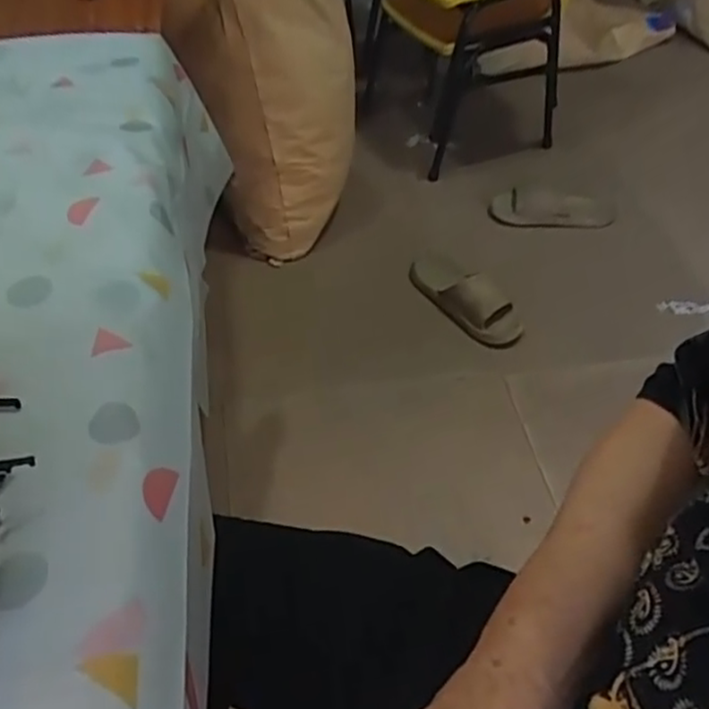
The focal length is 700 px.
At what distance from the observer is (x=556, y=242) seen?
179.1cm

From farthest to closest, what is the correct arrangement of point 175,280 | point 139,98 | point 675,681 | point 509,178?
point 509,178 > point 139,98 > point 175,280 > point 675,681

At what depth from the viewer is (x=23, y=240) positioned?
550mm

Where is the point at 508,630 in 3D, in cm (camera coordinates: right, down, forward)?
(6.5, 11.7, 29.6)

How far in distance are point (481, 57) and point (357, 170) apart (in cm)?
32.5

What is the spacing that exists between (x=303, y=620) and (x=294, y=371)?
2.724ft

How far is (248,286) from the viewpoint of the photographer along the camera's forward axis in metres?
1.297

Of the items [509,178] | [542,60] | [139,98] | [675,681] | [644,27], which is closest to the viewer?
[675,681]

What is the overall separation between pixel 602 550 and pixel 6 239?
0.488 m

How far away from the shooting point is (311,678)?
1.618 ft

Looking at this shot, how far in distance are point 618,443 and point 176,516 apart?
0.253 meters

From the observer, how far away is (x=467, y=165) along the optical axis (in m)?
1.601

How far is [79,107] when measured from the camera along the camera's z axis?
687 mm

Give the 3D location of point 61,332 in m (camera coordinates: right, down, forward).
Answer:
(-0.202, -0.015, 0.481)

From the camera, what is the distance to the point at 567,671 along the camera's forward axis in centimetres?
29.3

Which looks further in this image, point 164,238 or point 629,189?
point 629,189

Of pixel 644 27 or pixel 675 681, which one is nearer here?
pixel 675 681

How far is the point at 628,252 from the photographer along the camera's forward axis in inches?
74.11

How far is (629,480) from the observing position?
0.354 metres

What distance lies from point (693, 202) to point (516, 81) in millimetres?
748

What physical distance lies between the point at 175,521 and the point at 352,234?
1087 millimetres

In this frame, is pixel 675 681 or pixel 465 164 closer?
pixel 675 681

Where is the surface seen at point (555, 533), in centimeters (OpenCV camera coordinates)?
(9.8, 8.8, 34.2)
